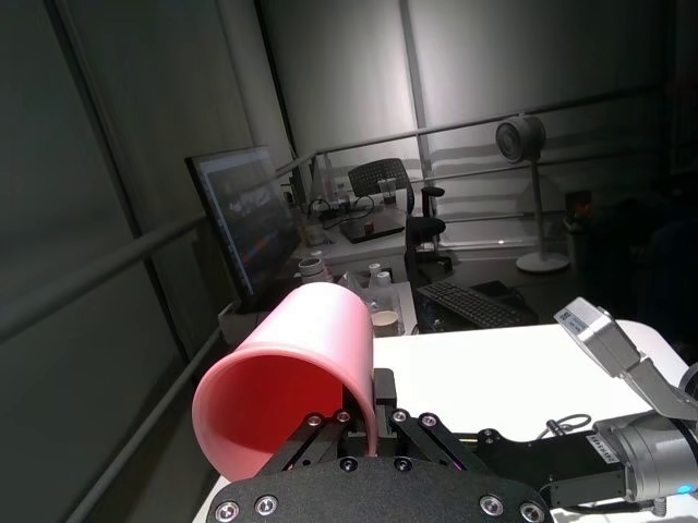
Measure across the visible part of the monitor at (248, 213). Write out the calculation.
True size ~ 36.7 cm
Opposite edges: (225, 152), (273, 279)
Size in pixels = sqrt((273 - 225)**2 + (279 - 152)**2) = 136 px
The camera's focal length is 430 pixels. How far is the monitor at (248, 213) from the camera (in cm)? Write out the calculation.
Distance from the camera = focal length * true size / size in pixels = 430 * 36.7 / 136 = 116.0 cm
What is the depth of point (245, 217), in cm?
113.0
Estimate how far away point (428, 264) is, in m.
3.29
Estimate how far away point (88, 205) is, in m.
1.11
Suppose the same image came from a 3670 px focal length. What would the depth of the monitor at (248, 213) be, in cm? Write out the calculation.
Distance from the camera = focal length * true size / size in pixels = 3670 * 36.7 / 136 = 990.4 cm
